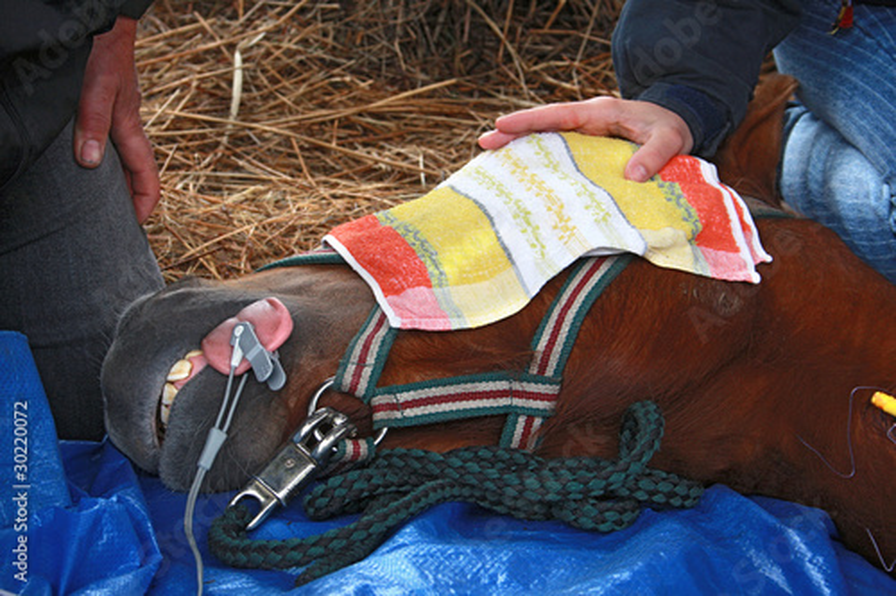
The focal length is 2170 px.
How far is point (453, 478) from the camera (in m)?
1.427
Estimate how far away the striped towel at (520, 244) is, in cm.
147.5
